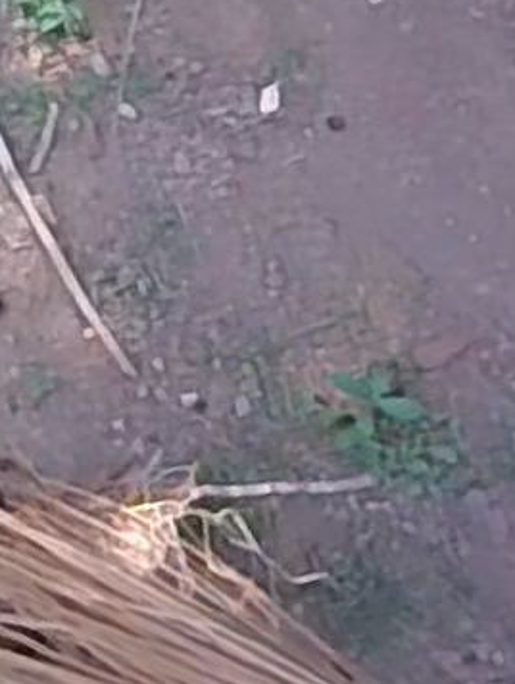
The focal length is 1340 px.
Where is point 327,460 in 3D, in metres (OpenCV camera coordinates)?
(0.077, 0.130, 1.462)

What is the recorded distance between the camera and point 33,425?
1.471m

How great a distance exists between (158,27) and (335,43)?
0.221 metres

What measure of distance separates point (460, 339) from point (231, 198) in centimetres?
31.9

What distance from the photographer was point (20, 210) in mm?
1577

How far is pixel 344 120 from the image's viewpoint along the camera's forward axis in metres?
1.652

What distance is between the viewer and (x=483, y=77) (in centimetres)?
166.7

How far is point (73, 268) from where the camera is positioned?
1553 mm

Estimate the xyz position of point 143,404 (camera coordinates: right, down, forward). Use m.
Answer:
(-0.128, 0.070, 1.490)

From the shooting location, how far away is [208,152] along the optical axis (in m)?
1.627

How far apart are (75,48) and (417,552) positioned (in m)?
0.747

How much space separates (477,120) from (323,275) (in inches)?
11.22

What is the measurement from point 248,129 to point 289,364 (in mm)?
317

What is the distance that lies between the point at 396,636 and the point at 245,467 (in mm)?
244

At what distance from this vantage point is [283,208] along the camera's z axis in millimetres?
1601

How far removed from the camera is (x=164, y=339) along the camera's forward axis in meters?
1.526

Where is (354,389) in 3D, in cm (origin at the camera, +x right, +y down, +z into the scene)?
(10.6, 5.2, 146.3)

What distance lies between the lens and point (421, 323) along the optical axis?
1.538 meters
